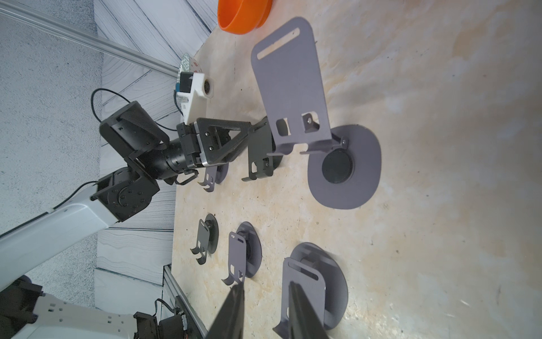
Operator: Determine the left-right offset of the dark grey phone stand at (345, 158) from the fingertips.
Robot: 0.078 m to the right
Operator: How far away from the fingertips is the orange bowl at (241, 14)?
Robot: 0.337 m
Operator: how far up or down should you move the gripper, in its own frame, to line up on the dark grey phone stand at (345, 158)?
Robot: 0.020 m up
Operator: Along the tool's pointing axis, how far past the tip is the dark grey phone stand at (345, 158)?
Robot: 0.121 m
